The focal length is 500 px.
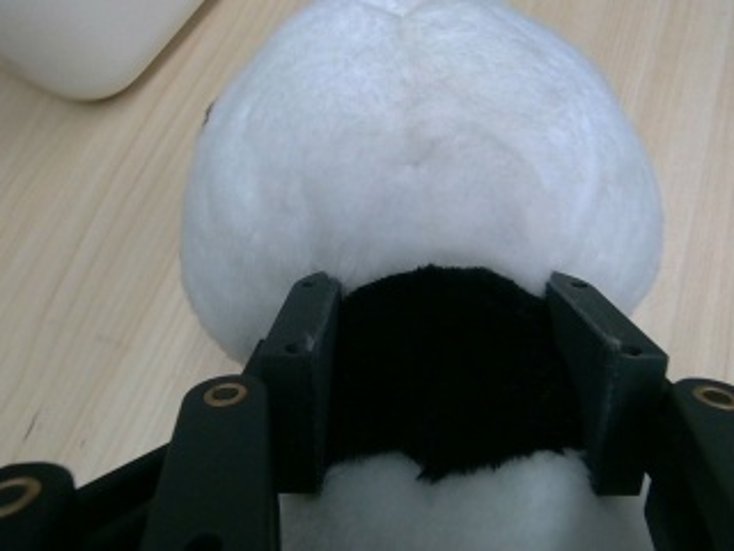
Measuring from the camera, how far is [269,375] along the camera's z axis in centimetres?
7.4

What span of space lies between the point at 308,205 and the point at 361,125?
20 millimetres

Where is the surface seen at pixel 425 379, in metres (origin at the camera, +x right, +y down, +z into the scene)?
(0.010, 0.018, 0.084)

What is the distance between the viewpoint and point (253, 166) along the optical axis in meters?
0.12

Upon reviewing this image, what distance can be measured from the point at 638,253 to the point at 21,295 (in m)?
0.26

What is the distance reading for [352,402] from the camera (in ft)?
0.28

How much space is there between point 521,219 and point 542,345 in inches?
1.05

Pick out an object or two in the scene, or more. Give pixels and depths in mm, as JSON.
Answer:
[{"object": "panda toy", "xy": [420, 182], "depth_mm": 99}]

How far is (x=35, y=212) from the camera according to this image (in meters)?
0.26

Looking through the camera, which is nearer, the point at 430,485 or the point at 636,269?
the point at 430,485

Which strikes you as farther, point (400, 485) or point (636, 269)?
point (636, 269)

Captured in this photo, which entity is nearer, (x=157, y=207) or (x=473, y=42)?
(x=473, y=42)

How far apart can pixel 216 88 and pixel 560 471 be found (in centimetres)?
25.0

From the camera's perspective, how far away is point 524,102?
111mm

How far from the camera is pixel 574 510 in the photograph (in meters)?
0.07

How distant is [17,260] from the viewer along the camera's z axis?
0.816 ft

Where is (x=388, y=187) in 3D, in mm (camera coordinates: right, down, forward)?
(5, -18, 100)

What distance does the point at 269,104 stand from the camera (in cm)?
11.8
